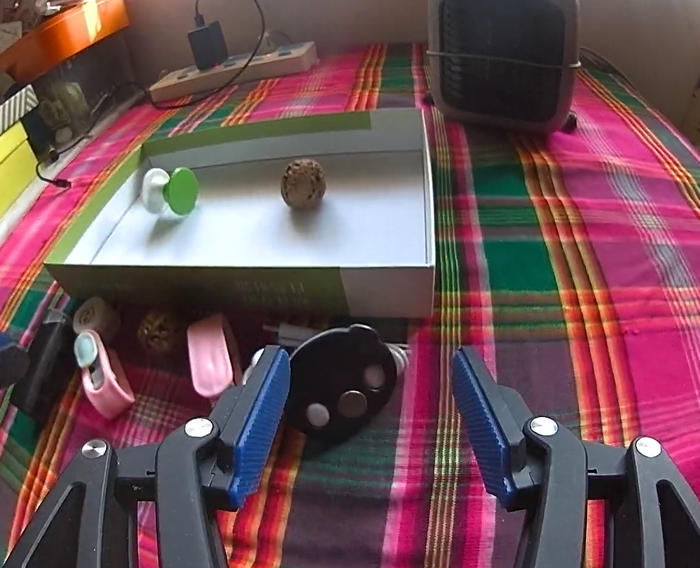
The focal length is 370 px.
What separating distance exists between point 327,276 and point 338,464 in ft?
0.247

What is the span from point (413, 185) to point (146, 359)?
0.190 m

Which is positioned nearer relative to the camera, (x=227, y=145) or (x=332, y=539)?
(x=332, y=539)

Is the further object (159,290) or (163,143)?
(163,143)

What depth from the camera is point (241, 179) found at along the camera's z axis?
264 millimetres

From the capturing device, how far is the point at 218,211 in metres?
0.243

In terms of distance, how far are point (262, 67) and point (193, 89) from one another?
0.372ft

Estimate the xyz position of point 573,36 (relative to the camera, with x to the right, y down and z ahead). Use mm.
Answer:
(155, -171, 183)

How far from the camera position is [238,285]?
16.4 centimetres

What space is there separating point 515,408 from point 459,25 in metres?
0.257

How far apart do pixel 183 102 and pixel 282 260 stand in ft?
1.260

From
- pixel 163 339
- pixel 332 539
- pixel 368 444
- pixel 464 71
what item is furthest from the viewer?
pixel 464 71

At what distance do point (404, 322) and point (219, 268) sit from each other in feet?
0.285

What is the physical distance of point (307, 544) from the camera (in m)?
0.113

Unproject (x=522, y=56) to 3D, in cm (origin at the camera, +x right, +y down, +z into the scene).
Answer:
(12.2, -16.1, 20.9)

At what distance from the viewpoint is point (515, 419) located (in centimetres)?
7.9

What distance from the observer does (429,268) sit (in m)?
0.142

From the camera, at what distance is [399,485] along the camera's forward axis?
0.124 m

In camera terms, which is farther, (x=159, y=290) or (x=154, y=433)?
(x=159, y=290)

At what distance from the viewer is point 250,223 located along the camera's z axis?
22.9cm

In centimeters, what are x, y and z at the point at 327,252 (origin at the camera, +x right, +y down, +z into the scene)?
(-1.2, -1.7, 20.3)

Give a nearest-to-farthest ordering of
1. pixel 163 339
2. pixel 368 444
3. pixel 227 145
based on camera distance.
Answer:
pixel 368 444 → pixel 163 339 → pixel 227 145

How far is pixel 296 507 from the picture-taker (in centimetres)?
12.3
